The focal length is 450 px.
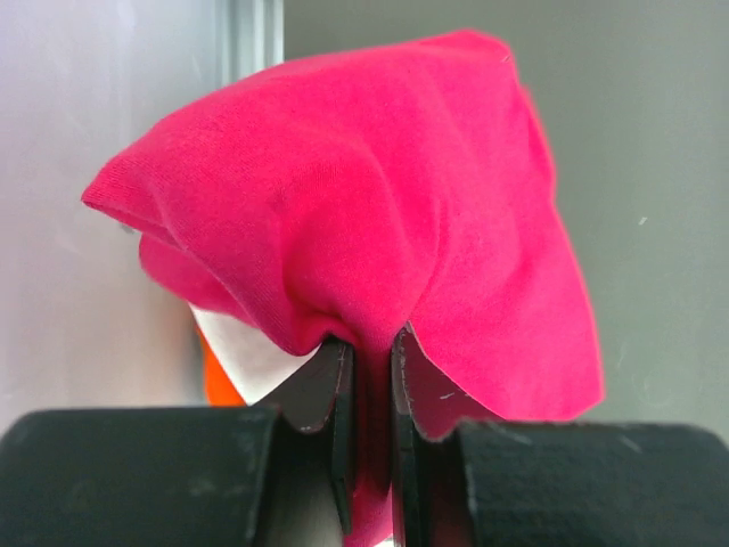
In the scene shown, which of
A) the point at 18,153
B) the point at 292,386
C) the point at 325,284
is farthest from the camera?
the point at 18,153

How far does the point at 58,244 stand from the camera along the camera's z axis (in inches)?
8.44

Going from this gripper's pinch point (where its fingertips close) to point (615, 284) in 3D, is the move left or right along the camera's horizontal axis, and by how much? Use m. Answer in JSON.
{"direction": "right", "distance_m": 0.220}

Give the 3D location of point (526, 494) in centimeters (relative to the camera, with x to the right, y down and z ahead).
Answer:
(1.1, 1.5, 3.0)

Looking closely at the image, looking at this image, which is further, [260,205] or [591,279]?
[591,279]

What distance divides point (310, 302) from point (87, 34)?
222mm

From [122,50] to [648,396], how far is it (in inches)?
19.20

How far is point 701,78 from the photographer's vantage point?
39.7 cm

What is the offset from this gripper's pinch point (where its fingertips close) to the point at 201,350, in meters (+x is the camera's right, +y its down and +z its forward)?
(-0.146, 0.046, 0.231)

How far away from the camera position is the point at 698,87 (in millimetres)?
397

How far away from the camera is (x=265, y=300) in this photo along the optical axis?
0.112 m

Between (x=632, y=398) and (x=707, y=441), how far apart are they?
43.5cm

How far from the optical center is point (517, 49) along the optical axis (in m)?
0.398

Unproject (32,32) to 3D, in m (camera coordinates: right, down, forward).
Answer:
(-0.150, -0.108, 0.196)

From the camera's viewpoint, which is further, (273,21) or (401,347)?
(273,21)

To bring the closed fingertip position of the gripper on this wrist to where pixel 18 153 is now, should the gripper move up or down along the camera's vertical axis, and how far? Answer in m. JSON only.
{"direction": "up", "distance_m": 0.071}

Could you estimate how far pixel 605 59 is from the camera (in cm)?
39.8

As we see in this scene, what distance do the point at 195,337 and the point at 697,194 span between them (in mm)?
461

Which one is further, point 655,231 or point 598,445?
point 655,231

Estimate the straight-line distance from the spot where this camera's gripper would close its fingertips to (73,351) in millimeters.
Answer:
173

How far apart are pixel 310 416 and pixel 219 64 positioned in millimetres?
411

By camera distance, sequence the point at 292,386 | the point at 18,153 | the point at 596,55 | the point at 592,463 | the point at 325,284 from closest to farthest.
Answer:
the point at 592,463 < the point at 292,386 < the point at 325,284 < the point at 18,153 < the point at 596,55

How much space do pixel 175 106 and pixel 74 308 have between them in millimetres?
176

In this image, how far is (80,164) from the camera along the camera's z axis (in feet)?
0.749

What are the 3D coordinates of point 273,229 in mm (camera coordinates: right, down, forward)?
(-24, -11, 110)

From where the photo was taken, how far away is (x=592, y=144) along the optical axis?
0.398 m

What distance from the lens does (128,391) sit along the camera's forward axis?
27.5cm
